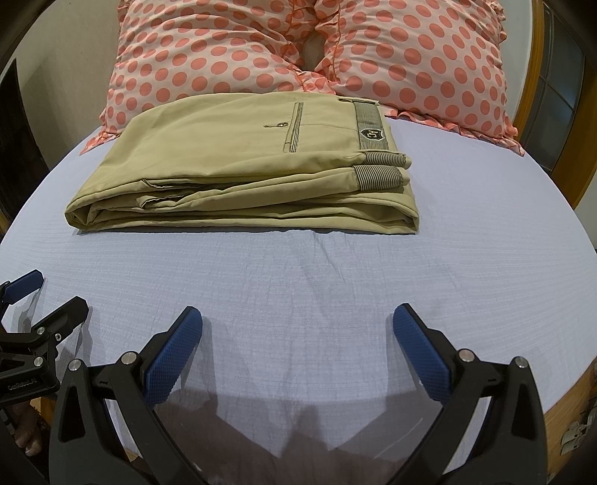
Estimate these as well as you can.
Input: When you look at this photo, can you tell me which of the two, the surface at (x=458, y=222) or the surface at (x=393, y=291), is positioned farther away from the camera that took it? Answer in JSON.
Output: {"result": "surface at (x=458, y=222)"}
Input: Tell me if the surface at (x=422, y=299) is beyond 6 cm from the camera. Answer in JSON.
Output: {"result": true}
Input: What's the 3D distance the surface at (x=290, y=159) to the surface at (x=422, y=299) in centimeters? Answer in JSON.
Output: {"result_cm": 12}
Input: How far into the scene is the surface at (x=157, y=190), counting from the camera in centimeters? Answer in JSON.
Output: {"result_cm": 13}
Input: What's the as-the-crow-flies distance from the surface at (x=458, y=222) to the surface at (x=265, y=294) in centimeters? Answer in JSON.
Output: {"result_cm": 16}
